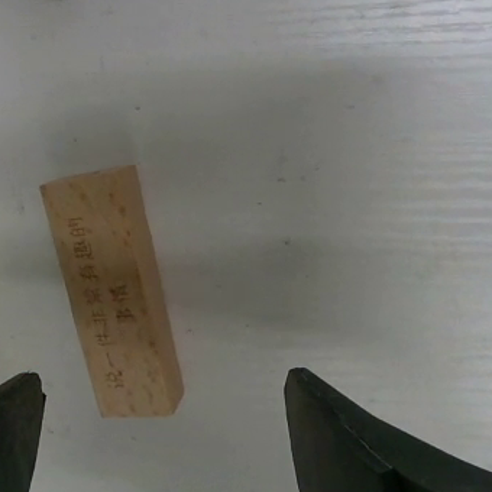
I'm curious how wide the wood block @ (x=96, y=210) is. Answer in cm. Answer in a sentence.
It's about 2.7 centimeters across.
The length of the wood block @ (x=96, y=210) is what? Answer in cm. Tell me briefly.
around 7.3 centimeters
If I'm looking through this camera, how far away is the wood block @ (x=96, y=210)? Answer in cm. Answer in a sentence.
I'd say 15.7 centimeters.
